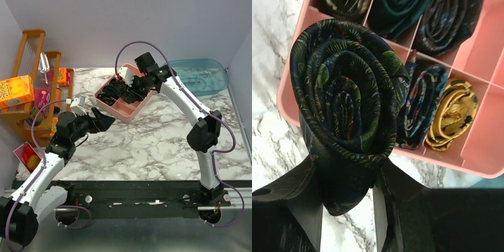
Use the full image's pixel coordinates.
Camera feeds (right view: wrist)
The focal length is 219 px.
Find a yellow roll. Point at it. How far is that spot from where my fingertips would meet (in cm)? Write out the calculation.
Where the fingertips would meet: pixel (349, 149), depth ~ 14.9 cm
Yellow roll: pixel (451, 116), depth ~ 27.6 cm
Forward = object depth - fingertip depth = 27.6 - 14.9 = 12.7 cm
Right of the fingertips ~ 12.5 cm
Down from the fingertips ~ -2.4 cm
Straight-line distance = sqrt(forward**2 + right**2 + down**2) = sqrt(12.7**2 + 12.5**2 + (-2.4)**2) = 18.0 cm
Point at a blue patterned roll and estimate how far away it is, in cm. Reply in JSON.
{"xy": [423, 104], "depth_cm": 27.2}
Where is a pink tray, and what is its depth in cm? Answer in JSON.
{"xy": [490, 167], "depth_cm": 29.6}
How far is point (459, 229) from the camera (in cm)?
3.0
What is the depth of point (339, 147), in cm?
8.3
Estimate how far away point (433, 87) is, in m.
0.269
